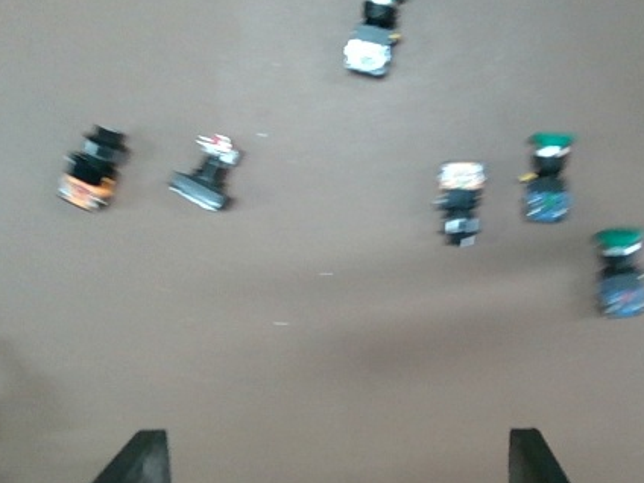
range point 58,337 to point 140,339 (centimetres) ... 9
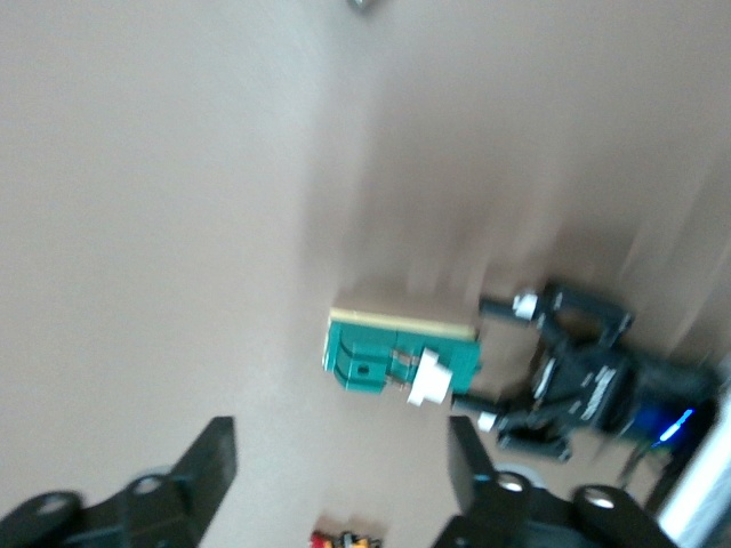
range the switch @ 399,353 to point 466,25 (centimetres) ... 23
